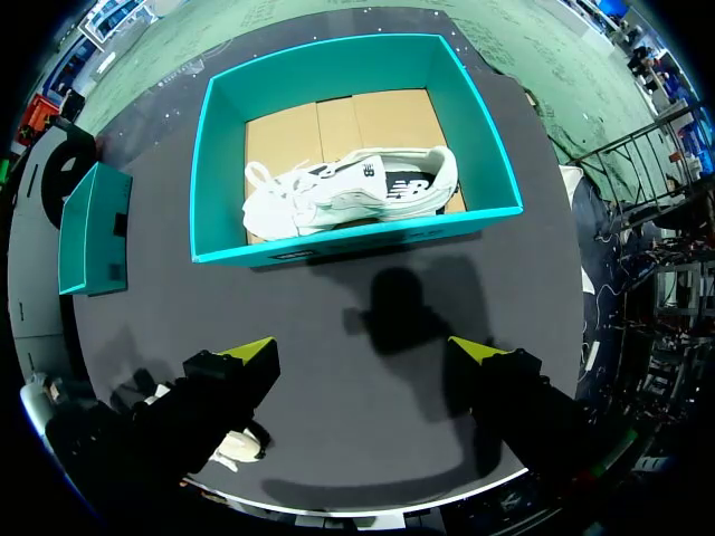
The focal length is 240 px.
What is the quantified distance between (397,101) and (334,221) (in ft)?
0.905

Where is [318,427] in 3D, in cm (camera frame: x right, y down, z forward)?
(-7.6, 29.5, 32.9)

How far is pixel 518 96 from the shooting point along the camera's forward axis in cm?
36.6

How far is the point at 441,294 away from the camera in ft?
1.118

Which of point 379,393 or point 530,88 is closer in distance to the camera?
point 379,393

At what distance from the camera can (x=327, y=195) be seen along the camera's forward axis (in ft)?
0.819

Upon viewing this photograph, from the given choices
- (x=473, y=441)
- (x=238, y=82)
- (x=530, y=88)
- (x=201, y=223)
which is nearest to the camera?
(x=201, y=223)

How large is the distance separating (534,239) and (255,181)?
1.459ft

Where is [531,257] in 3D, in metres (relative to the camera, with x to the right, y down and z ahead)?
(0.295, 0.000, 0.340)

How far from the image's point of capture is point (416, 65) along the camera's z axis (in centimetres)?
29.7

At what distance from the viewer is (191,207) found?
220 mm

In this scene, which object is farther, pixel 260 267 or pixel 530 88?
pixel 530 88

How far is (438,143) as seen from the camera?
13.90 inches

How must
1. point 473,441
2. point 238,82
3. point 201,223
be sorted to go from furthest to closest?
point 473,441 → point 238,82 → point 201,223

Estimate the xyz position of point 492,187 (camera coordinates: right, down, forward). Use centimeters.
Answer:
(16.0, -8.7, 25.3)

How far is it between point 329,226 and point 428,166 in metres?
0.149

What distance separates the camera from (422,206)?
0.266 meters

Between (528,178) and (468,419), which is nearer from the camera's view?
(468,419)

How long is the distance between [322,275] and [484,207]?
0.824 feet

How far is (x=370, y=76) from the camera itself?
1.051 ft

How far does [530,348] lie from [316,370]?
0.377 meters

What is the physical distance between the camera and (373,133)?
1.171 feet

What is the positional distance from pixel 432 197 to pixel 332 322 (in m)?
0.225
